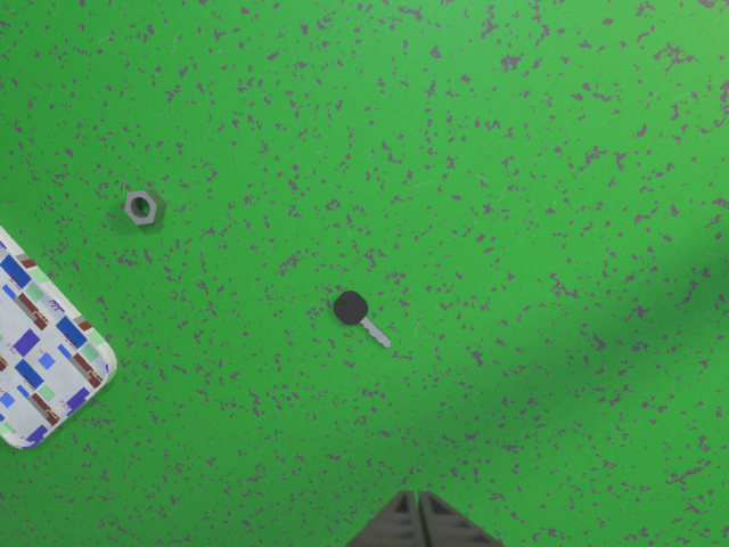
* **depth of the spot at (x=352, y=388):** 398mm
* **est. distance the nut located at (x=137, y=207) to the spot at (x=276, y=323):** 145mm
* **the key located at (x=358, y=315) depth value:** 375mm
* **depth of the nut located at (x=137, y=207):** 383mm
